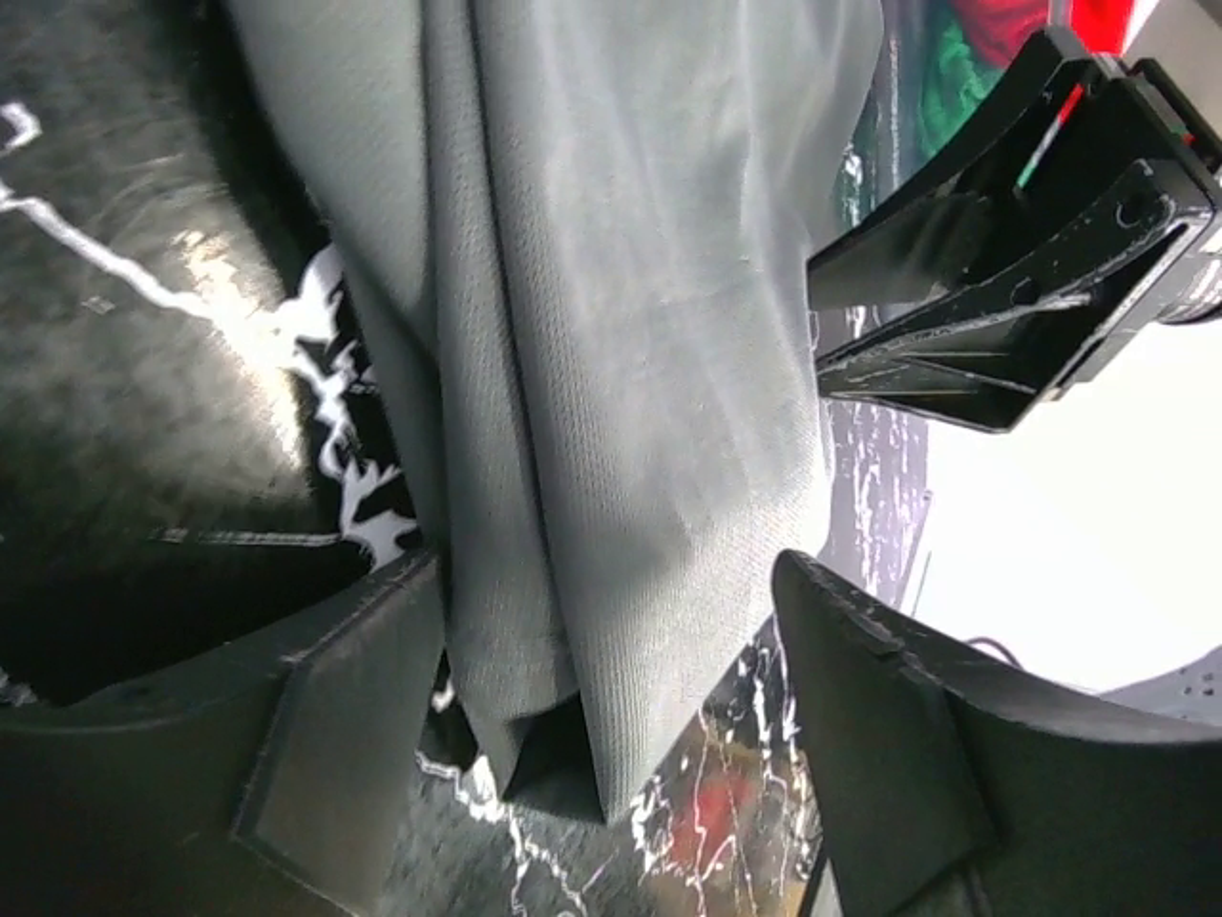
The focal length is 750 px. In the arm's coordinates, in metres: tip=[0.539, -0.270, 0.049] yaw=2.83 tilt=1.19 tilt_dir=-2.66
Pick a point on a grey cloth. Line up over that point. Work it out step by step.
Grey cloth: at (575, 191)
Where the gripper would land: (604, 562)
Offset right in the image ≈ -0.017 m
Offset up in the image ≈ 0.067 m
Image right, in the arm's axes = (cos(yaw), sin(yaw)) = (cos(2.83), sin(2.83)) = (-0.952, 0.307)
Image up, in the arm's axes = (-sin(yaw), cos(yaw)) = (-0.307, -0.952)
Move = offset right × image right + offset up × image up = -0.017 × (-0.952, 0.307) + 0.067 × (-0.307, -0.952) = (-0.004, -0.069) m
Target = tip + move = (0.539, -0.270) + (-0.004, -0.069) = (0.535, -0.339) m
Length of the move = √((-0.004)² + (-0.069)²) = 0.069 m
Already lined up (within 0.02 m)? 0.069 ≥ 0.02, so no
